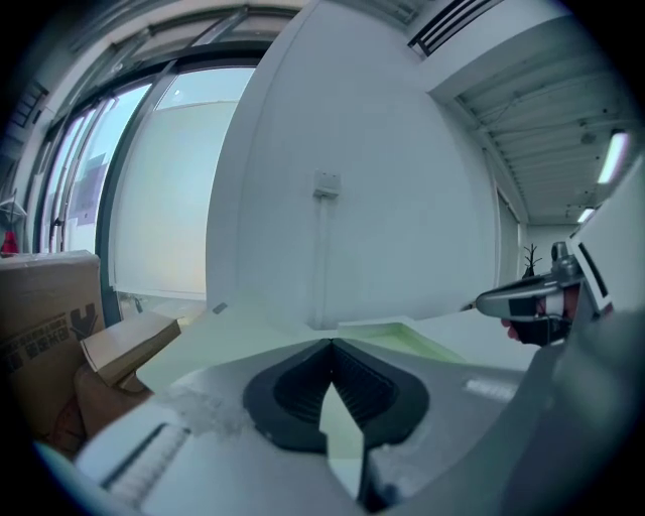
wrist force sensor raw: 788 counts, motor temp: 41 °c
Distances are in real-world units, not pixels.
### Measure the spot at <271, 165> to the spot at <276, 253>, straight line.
Around 29cm

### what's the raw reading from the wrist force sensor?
788 counts

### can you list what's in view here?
there's a big window, a white wall with a small box on it, cardboard boxes, a light green tray, a hand holding a device, and ceiling lights.

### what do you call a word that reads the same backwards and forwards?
it's called a palindrome, like 'level'.

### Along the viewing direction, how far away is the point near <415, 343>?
Around 36cm

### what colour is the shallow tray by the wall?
light green

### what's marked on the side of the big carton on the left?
dark printed writing and a logo

